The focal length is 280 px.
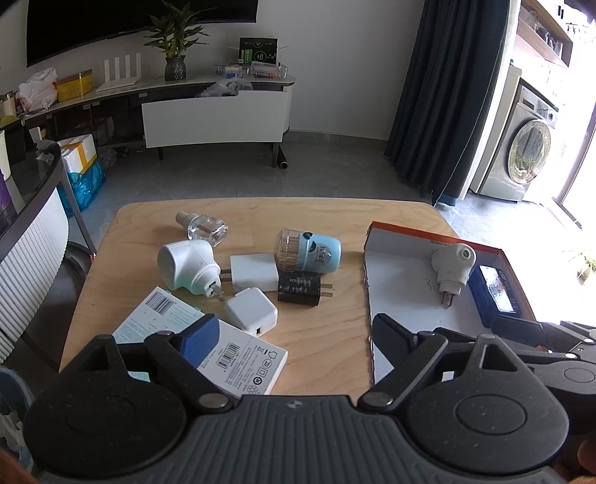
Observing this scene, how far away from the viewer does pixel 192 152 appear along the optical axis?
1.355m

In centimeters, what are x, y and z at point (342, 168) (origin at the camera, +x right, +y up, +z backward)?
(24.2, 45.7, -139.7)

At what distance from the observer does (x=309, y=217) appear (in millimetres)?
414

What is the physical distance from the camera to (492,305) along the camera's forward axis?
11.08 inches

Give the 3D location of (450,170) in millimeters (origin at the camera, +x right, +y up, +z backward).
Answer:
(695, 385, -1076)

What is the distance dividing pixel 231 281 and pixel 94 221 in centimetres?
97.7

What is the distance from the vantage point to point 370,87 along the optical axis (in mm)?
1369

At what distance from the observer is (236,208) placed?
411mm

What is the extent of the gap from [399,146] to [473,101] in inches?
23.24

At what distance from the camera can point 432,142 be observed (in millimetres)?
1168

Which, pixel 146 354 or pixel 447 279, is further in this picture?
pixel 447 279

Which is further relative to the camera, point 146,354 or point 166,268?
point 166,268

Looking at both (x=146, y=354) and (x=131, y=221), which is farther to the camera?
(x=131, y=221)

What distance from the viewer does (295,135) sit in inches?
61.34

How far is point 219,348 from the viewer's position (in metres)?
0.222

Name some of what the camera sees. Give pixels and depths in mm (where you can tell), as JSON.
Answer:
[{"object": "clear refill bottle", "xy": [203, 225]}, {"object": "wooden table", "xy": [328, 220], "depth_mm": 415}, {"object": "white flat box", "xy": [238, 357], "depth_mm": 218}]

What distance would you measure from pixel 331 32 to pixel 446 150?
0.858 metres

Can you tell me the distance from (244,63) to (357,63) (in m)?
0.622
